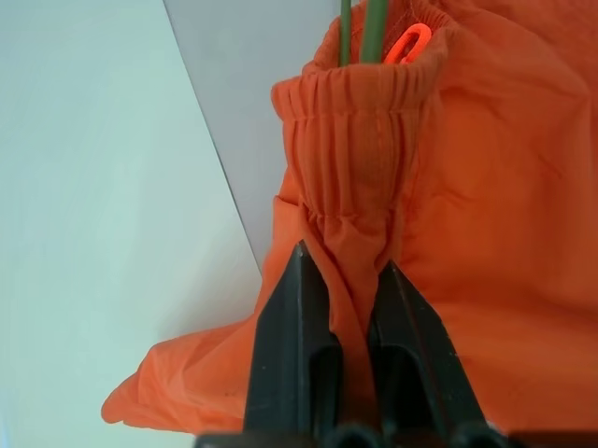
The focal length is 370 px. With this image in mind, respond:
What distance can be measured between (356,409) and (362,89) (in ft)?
0.183

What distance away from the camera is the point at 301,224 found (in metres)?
0.072

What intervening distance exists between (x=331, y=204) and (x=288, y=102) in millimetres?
21

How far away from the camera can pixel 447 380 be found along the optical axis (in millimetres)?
60

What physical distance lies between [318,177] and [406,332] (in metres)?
0.032

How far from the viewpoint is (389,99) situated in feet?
0.206

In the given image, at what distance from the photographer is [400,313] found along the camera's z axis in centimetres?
6.6

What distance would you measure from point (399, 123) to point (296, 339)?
41 mm

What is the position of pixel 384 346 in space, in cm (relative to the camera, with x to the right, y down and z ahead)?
(1.4, 2.1, 6.2)

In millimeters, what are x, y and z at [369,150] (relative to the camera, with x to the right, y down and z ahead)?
(12, -13, 64)

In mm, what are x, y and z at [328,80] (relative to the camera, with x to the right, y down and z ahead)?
(5, -24, 62)

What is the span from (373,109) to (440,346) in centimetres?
4.3

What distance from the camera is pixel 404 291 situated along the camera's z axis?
0.070 metres

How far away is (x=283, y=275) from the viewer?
0.071 m

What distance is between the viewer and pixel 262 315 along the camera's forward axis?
0.220 ft

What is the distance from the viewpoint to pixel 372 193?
0.067 m

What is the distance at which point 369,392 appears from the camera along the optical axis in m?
0.066
